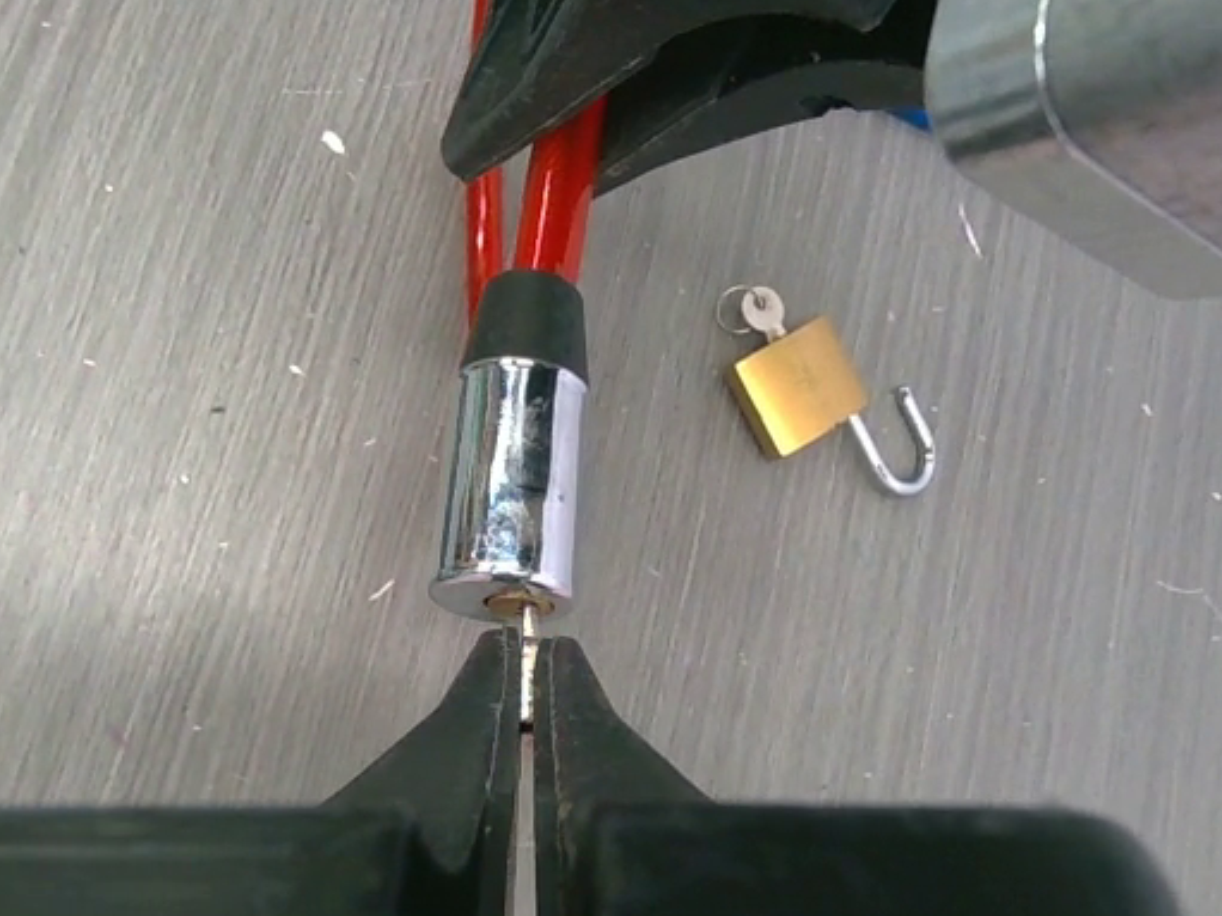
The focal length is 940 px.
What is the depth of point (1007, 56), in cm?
6.3
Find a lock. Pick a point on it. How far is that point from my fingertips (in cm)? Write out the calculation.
Where the fingertips would meet: at (528, 654), depth ≈ 14.9 cm
Lock: at (797, 386), depth ≈ 34.8 cm
Forward = object depth - fingertip depth = 34.8 - 14.9 = 19.9 cm
Right of the fingertips ≈ 9.7 cm
Down from the fingertips ≈ -7.5 cm
Straight-line distance = sqrt(forward^2 + right^2 + down^2) = sqrt(19.9^2 + 9.7^2 + (-7.5)^2) = 23.4 cm
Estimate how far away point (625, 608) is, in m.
0.336
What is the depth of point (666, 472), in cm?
34.6
